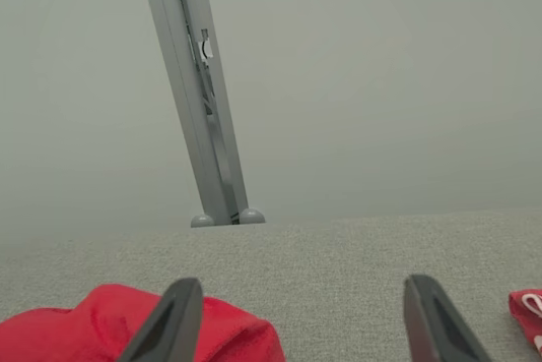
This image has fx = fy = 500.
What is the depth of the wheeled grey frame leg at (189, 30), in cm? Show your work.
True size ≈ 7.4 cm
Edges: (158, 37), (214, 26)
Apparent size = √((214 − 158)² + (37 − 26)²) = 57 px
Depth = focal length × true size / apparent size = 500 × 7.4 / 57 = 64.9 cm
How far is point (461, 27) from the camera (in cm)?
59.7
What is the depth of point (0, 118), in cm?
72.6
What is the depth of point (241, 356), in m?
0.20
